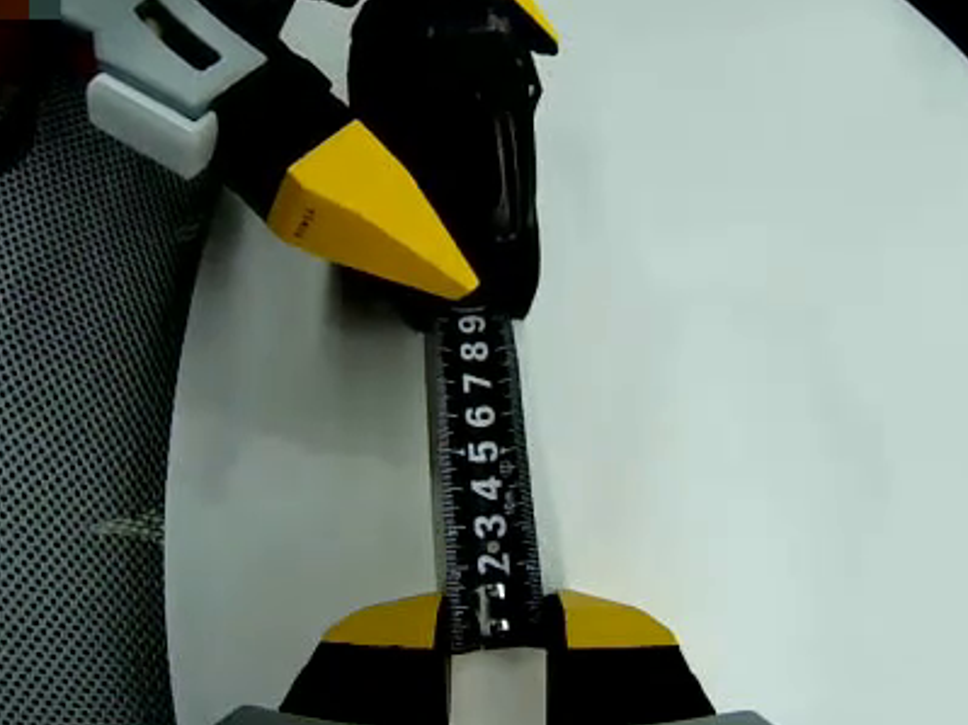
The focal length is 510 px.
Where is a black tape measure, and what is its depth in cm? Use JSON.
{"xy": [491, 583], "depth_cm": 10.9}
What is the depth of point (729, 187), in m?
0.18
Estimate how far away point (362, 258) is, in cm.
11.0
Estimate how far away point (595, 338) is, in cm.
15.8
